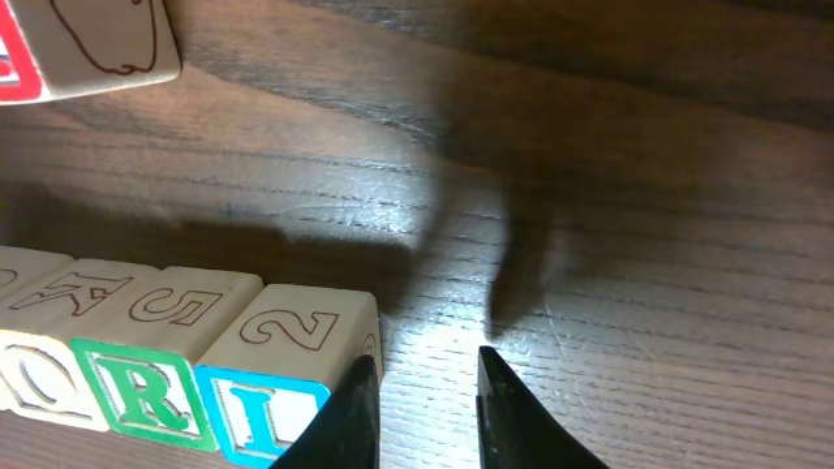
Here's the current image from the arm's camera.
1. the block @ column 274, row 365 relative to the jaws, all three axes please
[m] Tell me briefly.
0.027 m to the left, 0.013 m up and 0.008 m back in the hand's frame.
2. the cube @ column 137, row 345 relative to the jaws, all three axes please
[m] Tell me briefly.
0.056 m to the left, 0.014 m up and 0.004 m back in the hand's frame.
